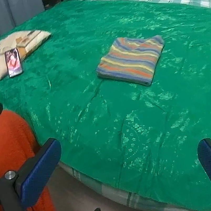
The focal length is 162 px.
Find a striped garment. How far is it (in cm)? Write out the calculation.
Position in the image: (132, 60)
Endpoints: (107, 52), (157, 61)
Apparent size = sqrt((157 - 107)**2 + (61 - 52)**2) = 51 px
Physical size ~ 19.2 cm
Distance = focal length * physical size / apparent size = 162 * 19.2 / 51 = 61.0 cm
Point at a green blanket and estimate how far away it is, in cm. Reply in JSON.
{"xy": [192, 91], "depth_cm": 46.3}
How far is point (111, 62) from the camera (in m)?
0.570
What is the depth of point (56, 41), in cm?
76.5
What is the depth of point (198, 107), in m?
0.420
